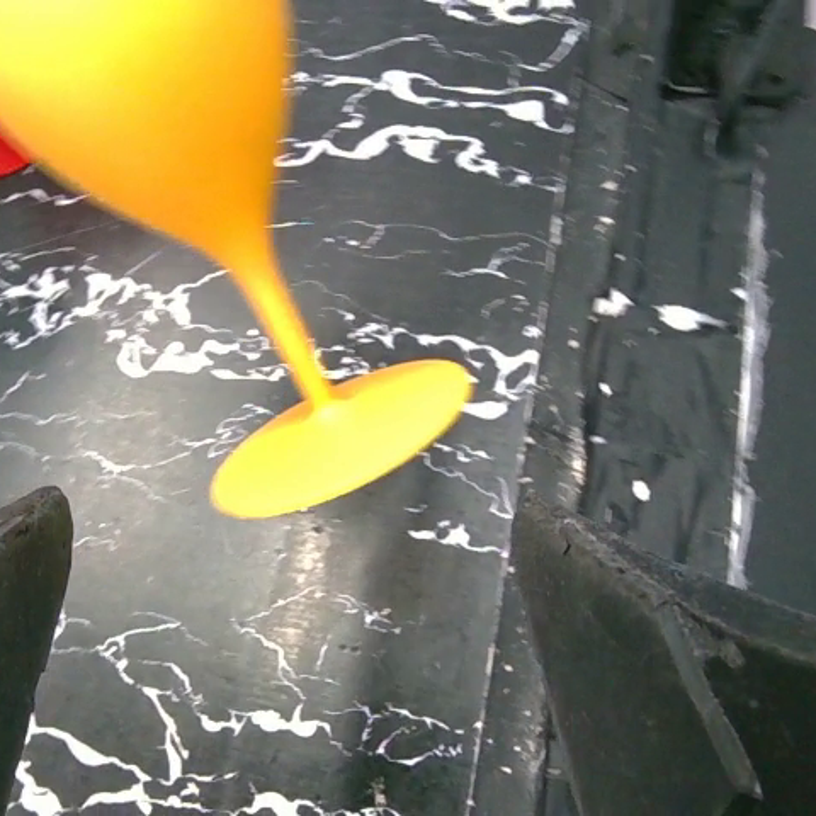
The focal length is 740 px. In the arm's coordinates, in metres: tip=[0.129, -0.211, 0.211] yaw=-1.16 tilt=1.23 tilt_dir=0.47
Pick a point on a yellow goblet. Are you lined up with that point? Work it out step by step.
Yellow goblet: pixel (131, 89)
Going straight down, the gripper lands at: (362, 602)
Offset right in the image: about -0.026 m
Offset up in the image: about 0.073 m
Image right, in the arm's axes = (cos(yaw), sin(yaw)) = (cos(-1.16), sin(-1.16)) = (0.399, -0.917)
Image up, in the arm's axes = (-sin(yaw), cos(yaw)) = (0.917, 0.399)
Move = offset right * image right + offset up * image up = -0.026 * (0.399, -0.917) + 0.073 * (0.917, 0.399) = (0.057, 0.053) m
Target = tip + move = (0.129, -0.211) + (0.057, 0.053) = (0.186, -0.158) m
Distance to move = sqrt(0.057^2 + 0.053^2) = 0.078 m
Lined up (within 0.02 m)? 0.078 >= 0.02, so no
